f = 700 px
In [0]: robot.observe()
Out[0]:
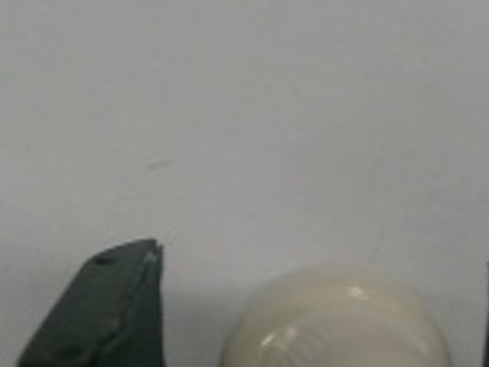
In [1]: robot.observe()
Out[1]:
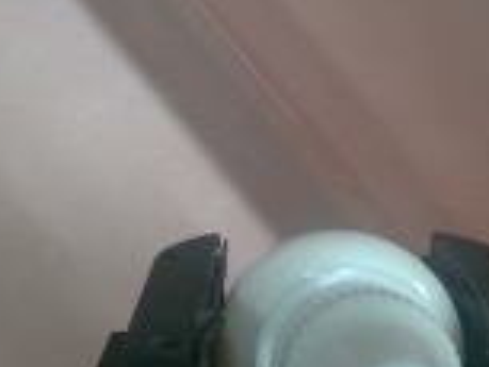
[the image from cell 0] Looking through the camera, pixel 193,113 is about 14.3cm away.
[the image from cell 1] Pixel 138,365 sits 7.5cm from the camera.
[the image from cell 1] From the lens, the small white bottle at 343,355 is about 7.5cm away.
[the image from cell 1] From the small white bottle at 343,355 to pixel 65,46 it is 15.5cm.
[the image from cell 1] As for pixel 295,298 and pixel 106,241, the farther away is pixel 106,241.
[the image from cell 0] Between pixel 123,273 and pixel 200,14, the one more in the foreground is pixel 123,273.
